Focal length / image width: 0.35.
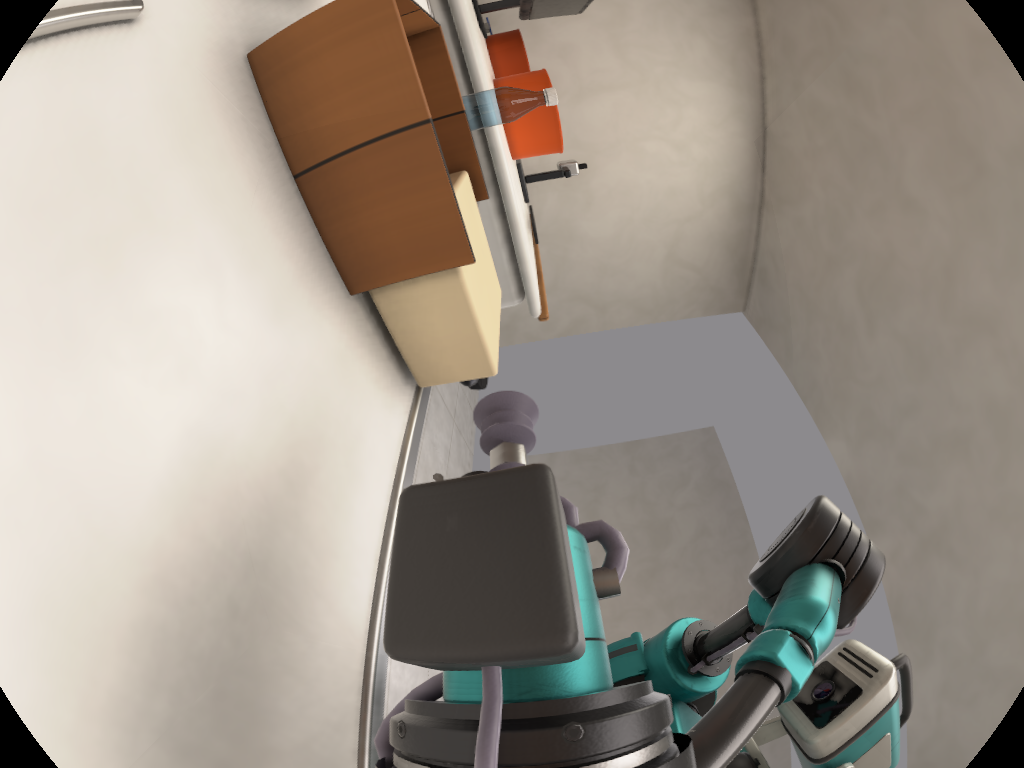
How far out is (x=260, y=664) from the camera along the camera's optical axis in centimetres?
8.4

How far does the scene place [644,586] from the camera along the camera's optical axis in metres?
3.35

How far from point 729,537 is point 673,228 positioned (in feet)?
11.33

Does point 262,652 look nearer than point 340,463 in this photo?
Yes

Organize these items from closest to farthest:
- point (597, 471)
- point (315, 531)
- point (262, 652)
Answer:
1. point (262, 652)
2. point (315, 531)
3. point (597, 471)

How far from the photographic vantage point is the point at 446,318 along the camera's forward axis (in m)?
0.23

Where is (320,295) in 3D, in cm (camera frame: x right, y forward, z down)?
(-10.7, 17.7, -5.0)

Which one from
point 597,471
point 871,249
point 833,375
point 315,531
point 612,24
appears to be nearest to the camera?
point 315,531

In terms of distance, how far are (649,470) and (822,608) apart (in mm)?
4664

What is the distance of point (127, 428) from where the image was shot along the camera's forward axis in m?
0.06

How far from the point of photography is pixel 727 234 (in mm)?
2605

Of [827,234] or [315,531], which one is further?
[827,234]

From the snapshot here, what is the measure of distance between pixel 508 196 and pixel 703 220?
2.28 metres

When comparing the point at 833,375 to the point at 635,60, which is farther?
the point at 833,375

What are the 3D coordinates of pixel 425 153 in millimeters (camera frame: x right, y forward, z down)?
(-43, 149, -114)

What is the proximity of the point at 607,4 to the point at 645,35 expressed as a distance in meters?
0.35

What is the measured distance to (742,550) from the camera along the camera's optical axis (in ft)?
10.73

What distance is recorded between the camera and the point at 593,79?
181.7 cm

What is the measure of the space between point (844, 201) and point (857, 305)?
680 mm

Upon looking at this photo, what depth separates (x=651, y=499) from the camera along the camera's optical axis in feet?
13.37

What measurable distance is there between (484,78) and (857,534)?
1.32m

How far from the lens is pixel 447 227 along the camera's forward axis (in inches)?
7.05

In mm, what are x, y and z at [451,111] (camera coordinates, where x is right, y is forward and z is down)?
(-50, 233, -224)
